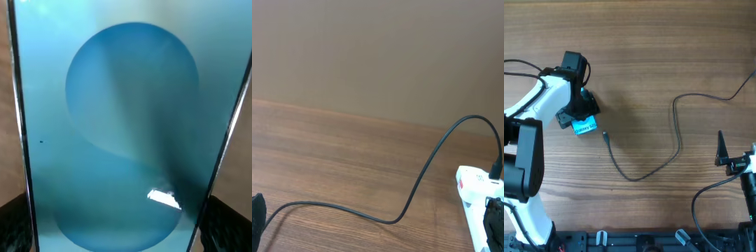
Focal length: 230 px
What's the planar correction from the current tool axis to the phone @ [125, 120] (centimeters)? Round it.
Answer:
The lateral and vertical move bringing the gripper in line with the phone @ [125, 120] is 0 cm right and 4 cm up.
